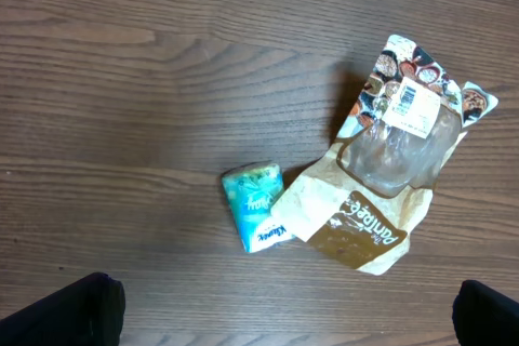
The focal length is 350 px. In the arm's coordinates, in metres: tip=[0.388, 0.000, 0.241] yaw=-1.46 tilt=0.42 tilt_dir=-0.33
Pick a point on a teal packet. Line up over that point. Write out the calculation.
Teal packet: pixel (252, 182)
Going straight down, the gripper lands at: (238, 191)
Error right in the image ≈ 0.012 m
Error up in the image ≈ 0.009 m
Image right, in the arm's axes = (cos(yaw), sin(yaw)) = (cos(-1.46), sin(-1.46)) = (0.111, -0.994)
Image up, in the arm's axes = (-sin(yaw), cos(yaw)) = (0.994, 0.111)
Move = error right × image right + error up × image up = 0.012 × (0.111, -0.994) + 0.009 × (0.994, 0.111) = (0.010, -0.011) m
Target = tip + move = (0.388, 0.000) + (0.010, -0.011) = (0.398, -0.011) m
Distance to move = √(0.010² + (-0.011)²) = 0.015 m
Lined up to begin with (within 0.02 m)? 0.015 < 0.02, so yes
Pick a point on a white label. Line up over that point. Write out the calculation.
White label: pixel (410, 115)
Going straight down, the gripper lands at: (238, 191)
Error right in the image ≈ 0.141 m
Error up in the image ≈ 0.067 m
Image right, in the arm's axes = (cos(yaw), sin(yaw)) = (cos(-1.46), sin(-1.46)) = (0.111, -0.994)
Image up, in the arm's axes = (-sin(yaw), cos(yaw)) = (0.994, 0.111)
Move = error right × image right + error up × image up = 0.141 × (0.111, -0.994) + 0.067 × (0.994, 0.111) = (0.082, -0.133) m
Target = tip + move = (0.388, 0.000) + (0.082, -0.133) = (0.470, -0.133) m
Distance to move = √(0.082² + (-0.133)²) = 0.156 m
Lined up to begin with (within 0.02 m)? 0.156 ≥ 0.02, so no
